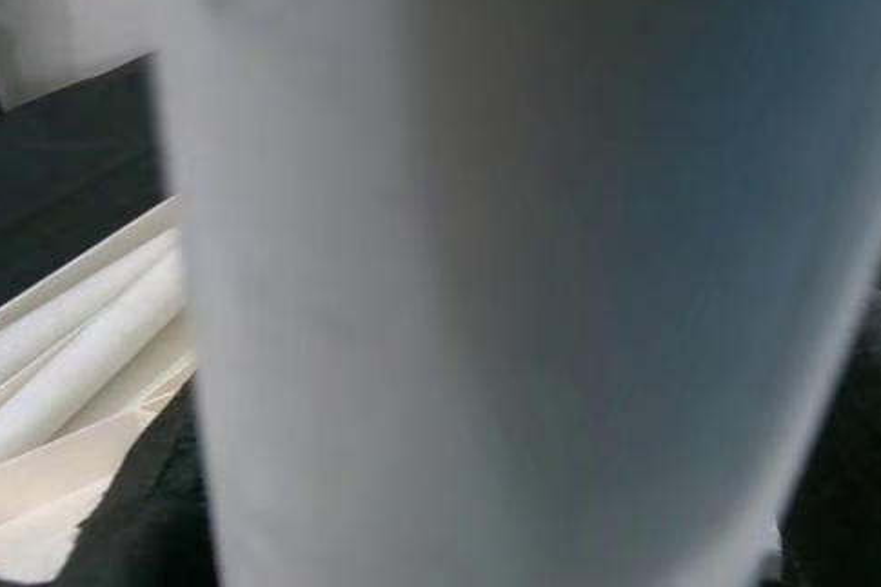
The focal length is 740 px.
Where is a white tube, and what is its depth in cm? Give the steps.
Position in the image: (57, 391)
Edge pixels: (40, 370), (77, 409)
Span in the image = sqrt((77 - 40)^2 + (409 - 370)^2) = 54 px
Physical span: about 2.3 cm
Distance from the camera = focal length * physical span / span in the image = 740 * 2.3 / 54 = 31.5 cm
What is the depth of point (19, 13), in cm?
91.7
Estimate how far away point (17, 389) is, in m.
0.306
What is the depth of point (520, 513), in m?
0.056
